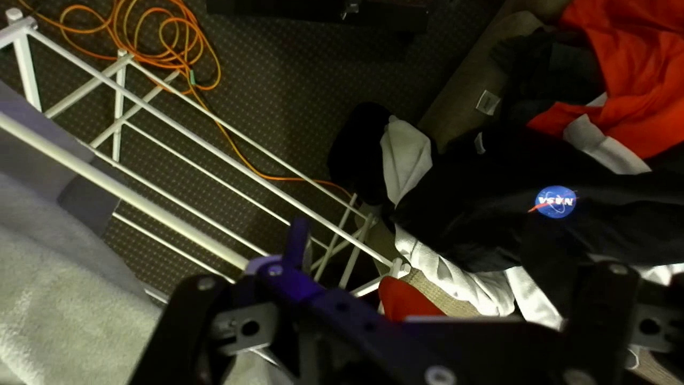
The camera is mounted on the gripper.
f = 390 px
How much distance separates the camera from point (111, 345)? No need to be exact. Seen from the camera, point (111, 345) lies at a depth of 0.3 m.
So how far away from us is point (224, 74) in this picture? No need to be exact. The camera sees point (224, 74) at a depth of 1.3 m.
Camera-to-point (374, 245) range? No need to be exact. The distance between the camera and point (374, 245) comes out to 1.0 m.
